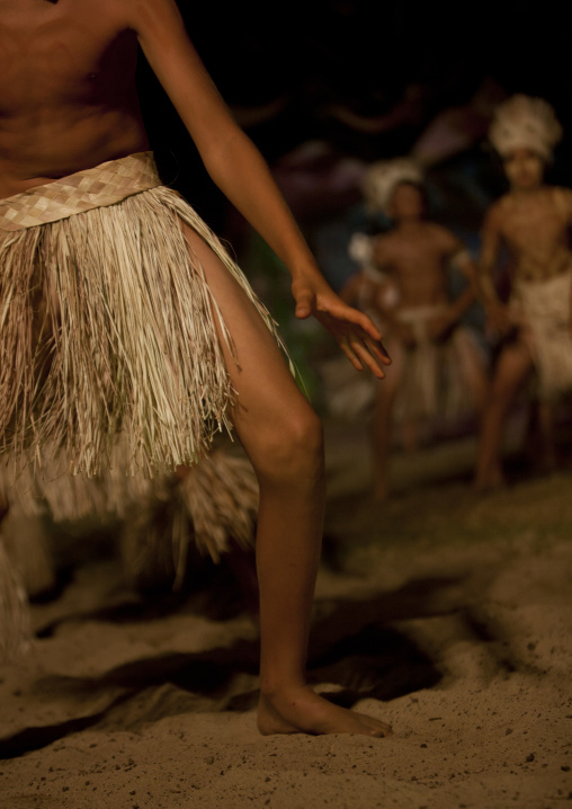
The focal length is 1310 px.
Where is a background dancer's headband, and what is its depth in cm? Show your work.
Pixel: (525, 126)
Endpoints: (491, 125), (561, 129)
Apparent size = sqrt((561 - 491)^2 + (129 - 125)^2) = 70 px
True size ≈ 26.0 cm
Depth = focal length * true size / apparent size = 1310 * 26.0 / 70 = 486.6 cm
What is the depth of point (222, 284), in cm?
228.0
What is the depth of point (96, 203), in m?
2.323
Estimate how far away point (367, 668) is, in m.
2.593
